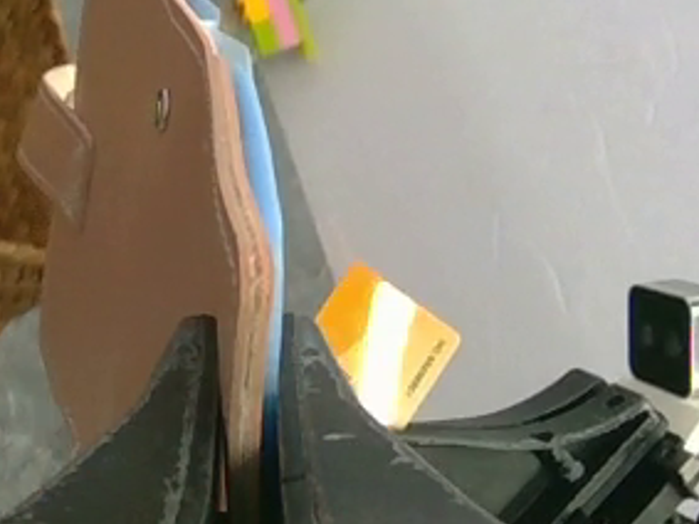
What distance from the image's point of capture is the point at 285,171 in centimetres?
91.6

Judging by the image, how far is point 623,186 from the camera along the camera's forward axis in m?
0.867

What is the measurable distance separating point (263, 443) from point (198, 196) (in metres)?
0.049

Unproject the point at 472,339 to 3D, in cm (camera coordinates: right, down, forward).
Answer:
(9.9, 6.3, 89.5)

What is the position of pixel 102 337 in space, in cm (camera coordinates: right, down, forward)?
(-4.2, 1.3, 18.0)

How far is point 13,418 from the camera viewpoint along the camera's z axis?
0.465 metres

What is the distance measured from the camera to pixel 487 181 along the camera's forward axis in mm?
912

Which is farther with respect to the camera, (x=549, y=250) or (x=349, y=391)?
(x=549, y=250)

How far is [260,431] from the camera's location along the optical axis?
4.22 inches

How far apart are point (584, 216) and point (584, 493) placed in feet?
1.636

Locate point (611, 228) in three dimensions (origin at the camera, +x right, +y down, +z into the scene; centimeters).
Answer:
(20.5, -2.7, 86.5)

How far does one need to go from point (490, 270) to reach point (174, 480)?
81.9 cm

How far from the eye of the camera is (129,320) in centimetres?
16.9

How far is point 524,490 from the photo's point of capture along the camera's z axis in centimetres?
40.9

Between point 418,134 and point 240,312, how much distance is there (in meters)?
0.828

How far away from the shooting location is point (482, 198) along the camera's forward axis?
0.911 meters

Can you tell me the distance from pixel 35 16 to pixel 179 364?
0.411 meters

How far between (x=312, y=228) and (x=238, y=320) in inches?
31.09

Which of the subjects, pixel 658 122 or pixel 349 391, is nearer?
pixel 349 391

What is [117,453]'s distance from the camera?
96 mm
